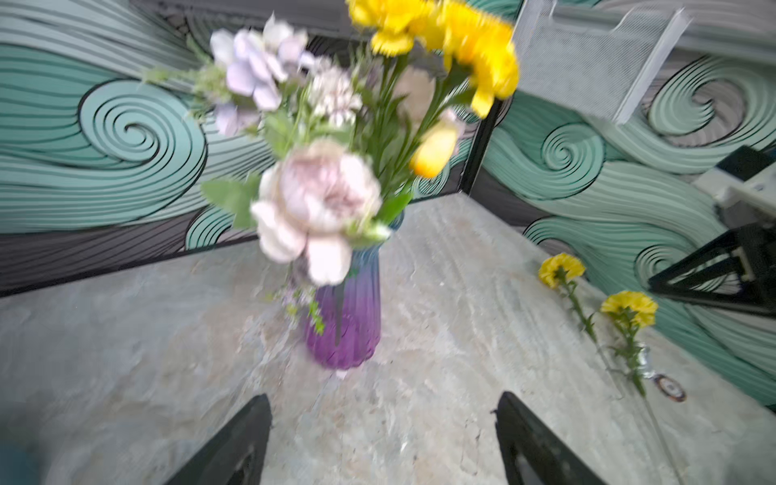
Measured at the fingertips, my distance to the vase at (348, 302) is 21cm.
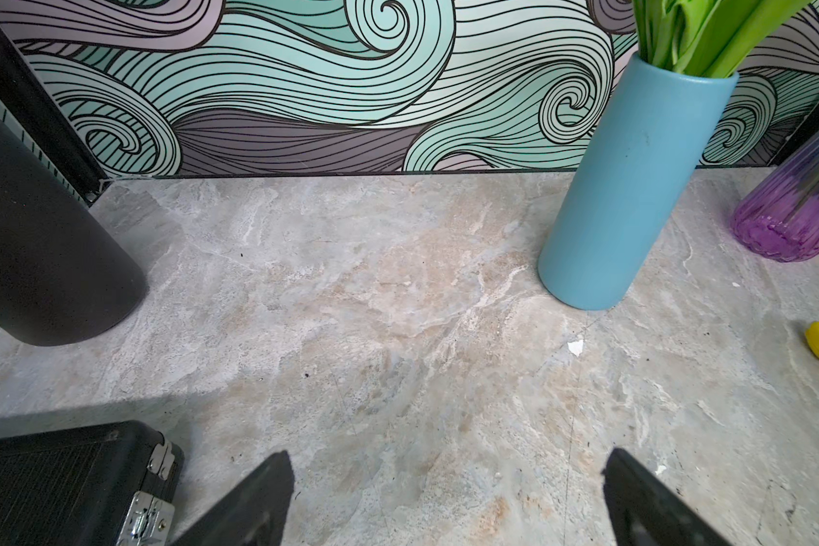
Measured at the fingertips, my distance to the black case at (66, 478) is 23cm.
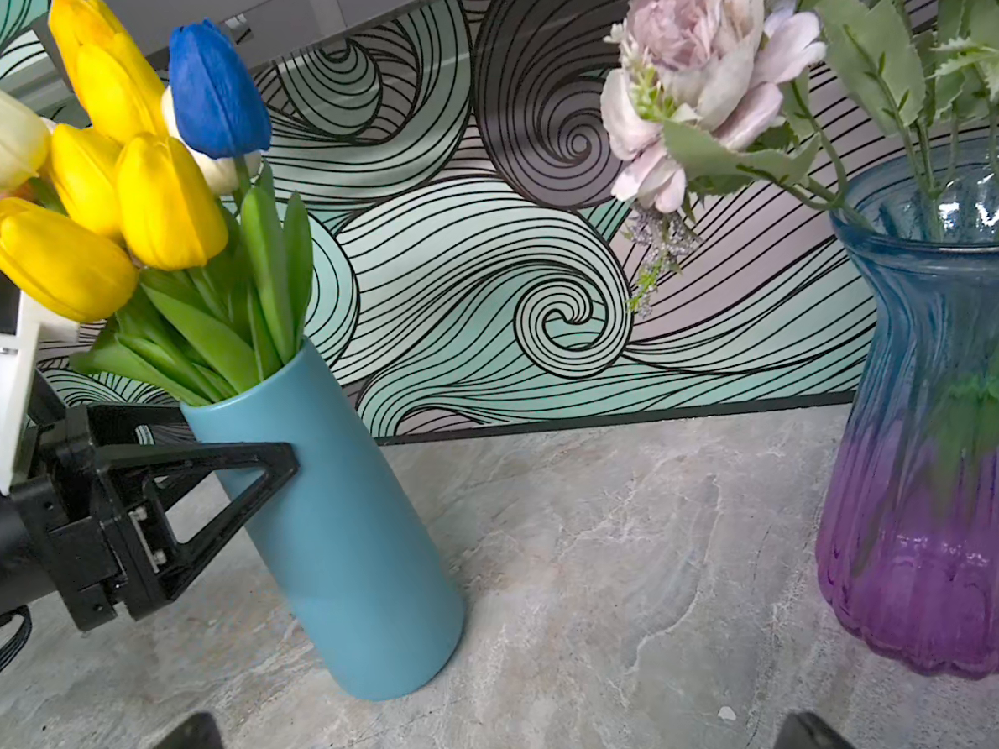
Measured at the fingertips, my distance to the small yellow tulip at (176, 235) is 22cm.
